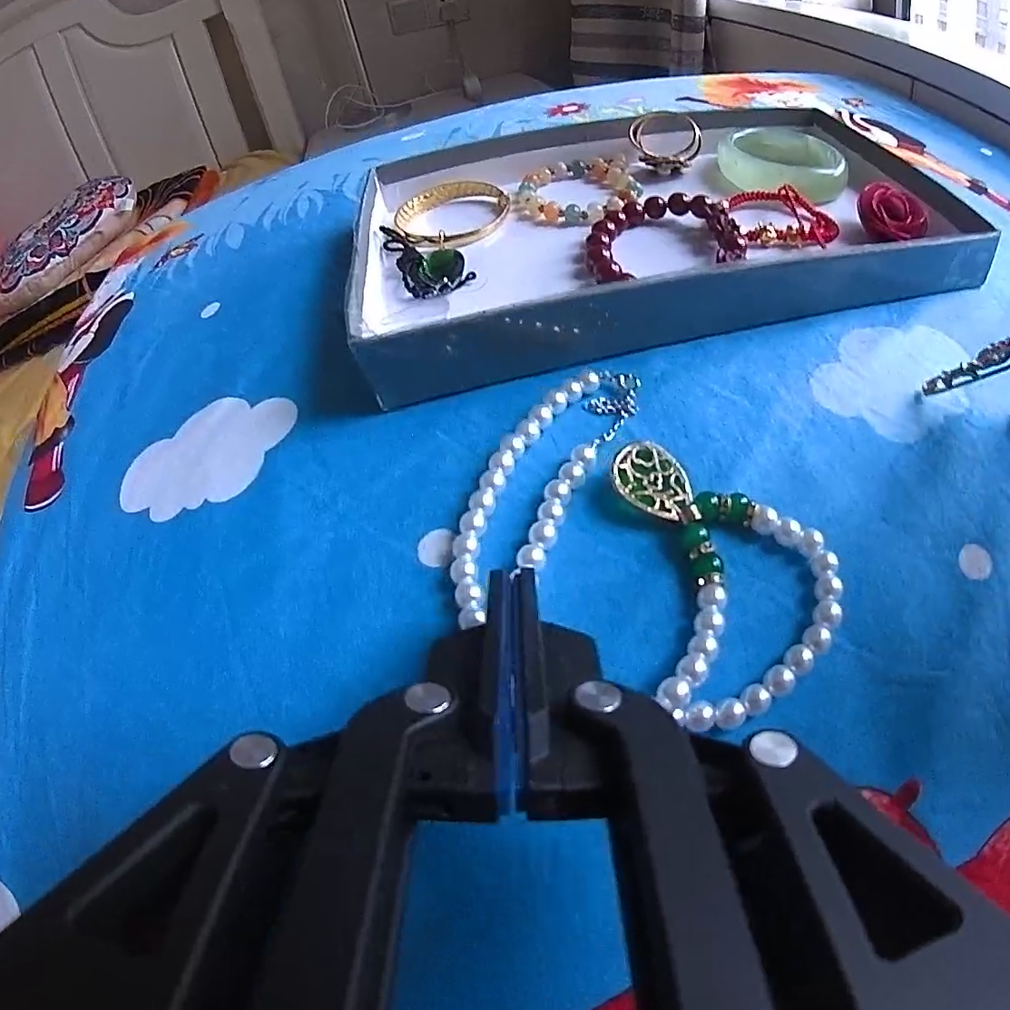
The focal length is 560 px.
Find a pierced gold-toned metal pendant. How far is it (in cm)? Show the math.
Pixel: (648, 477)
Edge pixels: (615, 458), (691, 501)
Size in pixels = sqrt((691 - 615)^2 + (501 - 458)^2) = 87 px
True size ≈ 2.5 cm
Distance = focal length * true size / size in pixels = 560 * 2.5 / 87 = 16.1 cm
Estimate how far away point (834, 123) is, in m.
0.27
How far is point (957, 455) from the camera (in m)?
0.14
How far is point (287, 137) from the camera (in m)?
1.02
